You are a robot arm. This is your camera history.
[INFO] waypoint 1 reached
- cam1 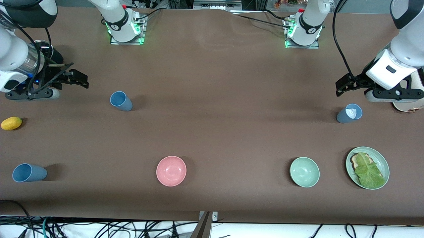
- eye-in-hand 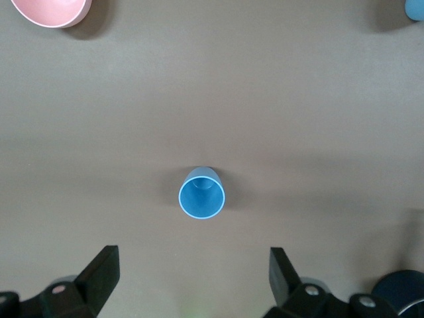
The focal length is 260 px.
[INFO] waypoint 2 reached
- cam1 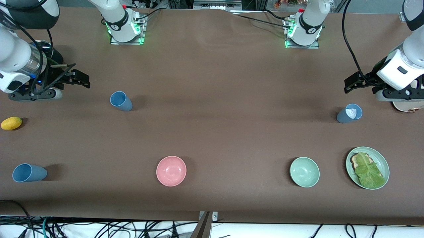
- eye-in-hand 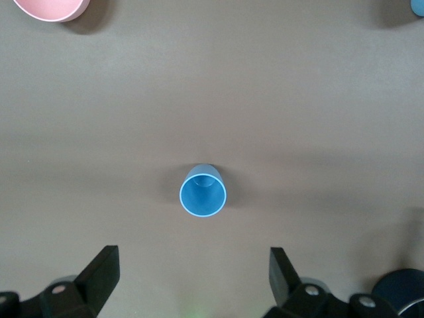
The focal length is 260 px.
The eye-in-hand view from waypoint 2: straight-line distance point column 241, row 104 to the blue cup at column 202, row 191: 0.186 meters
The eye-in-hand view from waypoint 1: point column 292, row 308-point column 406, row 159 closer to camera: Point column 292, row 308
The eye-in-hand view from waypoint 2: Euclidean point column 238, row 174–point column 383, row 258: 0.384 meters
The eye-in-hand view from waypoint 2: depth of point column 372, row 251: 0.567 meters
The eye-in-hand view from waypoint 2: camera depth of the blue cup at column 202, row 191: 0.518 meters
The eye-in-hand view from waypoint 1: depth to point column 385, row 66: 0.470 meters
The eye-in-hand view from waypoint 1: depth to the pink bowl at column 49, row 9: 0.455 meters
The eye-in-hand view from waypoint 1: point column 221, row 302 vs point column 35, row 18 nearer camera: Point column 35, row 18
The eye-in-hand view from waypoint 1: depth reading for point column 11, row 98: 0.513 meters
